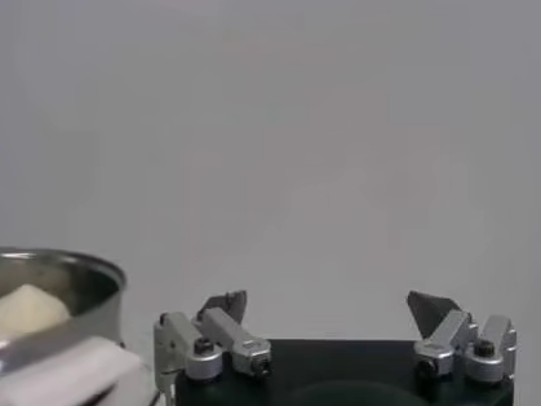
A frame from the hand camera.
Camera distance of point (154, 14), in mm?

622 mm.

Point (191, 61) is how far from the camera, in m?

0.600 m.

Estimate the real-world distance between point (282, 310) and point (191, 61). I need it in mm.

367 mm.

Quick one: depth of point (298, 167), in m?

0.544 m.

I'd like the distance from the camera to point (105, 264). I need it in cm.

44.5 cm.

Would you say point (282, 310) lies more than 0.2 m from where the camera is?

Yes.

